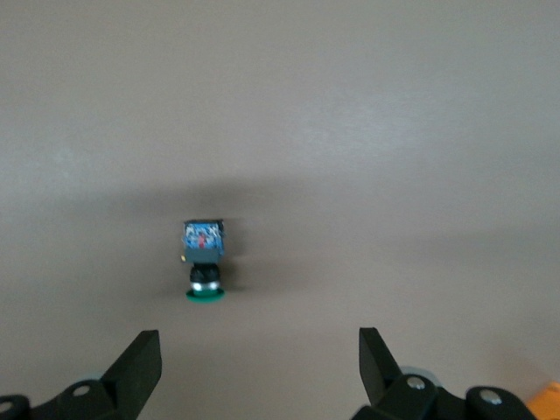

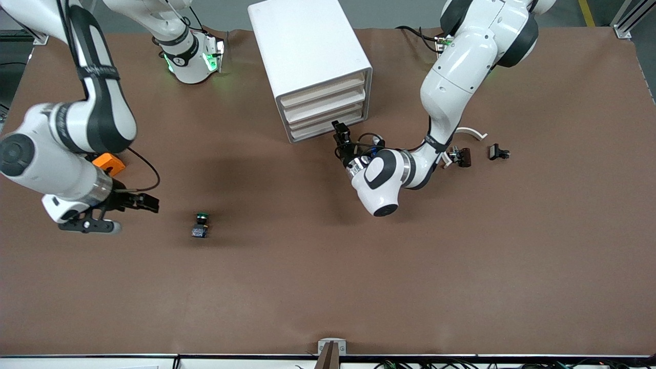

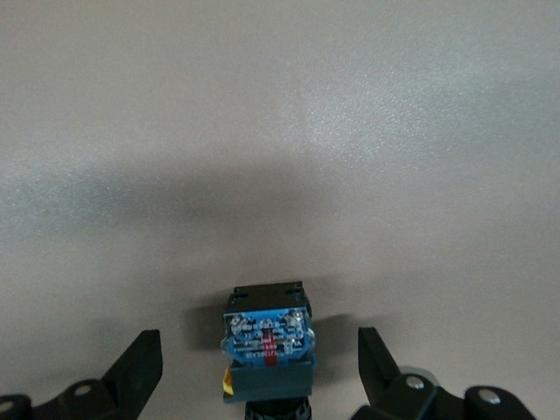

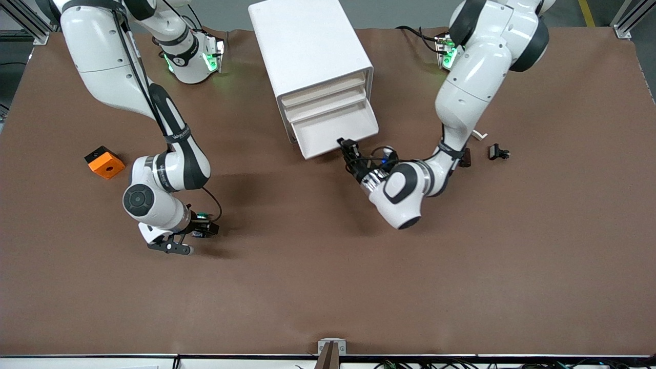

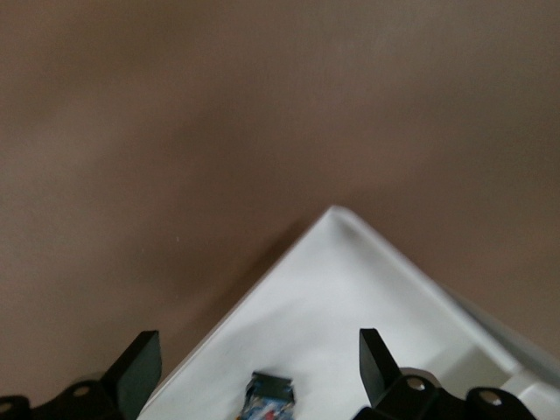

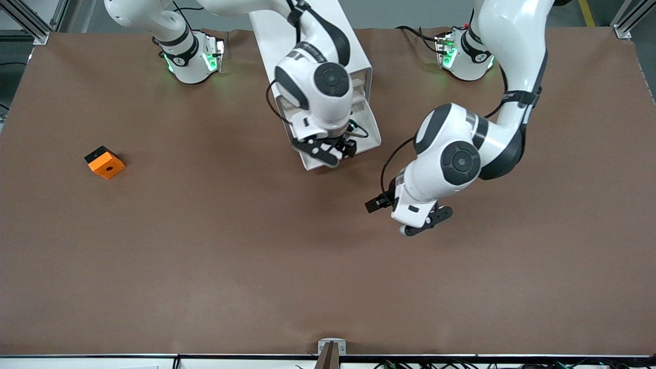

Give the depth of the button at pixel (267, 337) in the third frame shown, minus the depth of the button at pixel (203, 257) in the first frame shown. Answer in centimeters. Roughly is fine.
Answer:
-18 cm
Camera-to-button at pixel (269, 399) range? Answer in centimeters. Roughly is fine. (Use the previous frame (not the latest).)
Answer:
about 27 cm
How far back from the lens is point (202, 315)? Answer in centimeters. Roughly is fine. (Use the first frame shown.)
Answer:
about 36 cm
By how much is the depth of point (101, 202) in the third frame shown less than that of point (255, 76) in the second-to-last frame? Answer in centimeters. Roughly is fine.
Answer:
15 cm
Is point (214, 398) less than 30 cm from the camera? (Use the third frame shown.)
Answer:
yes
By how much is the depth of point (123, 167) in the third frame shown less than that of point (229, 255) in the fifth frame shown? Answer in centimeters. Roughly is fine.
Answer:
17 cm
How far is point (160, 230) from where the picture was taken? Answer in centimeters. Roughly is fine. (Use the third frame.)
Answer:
about 15 cm
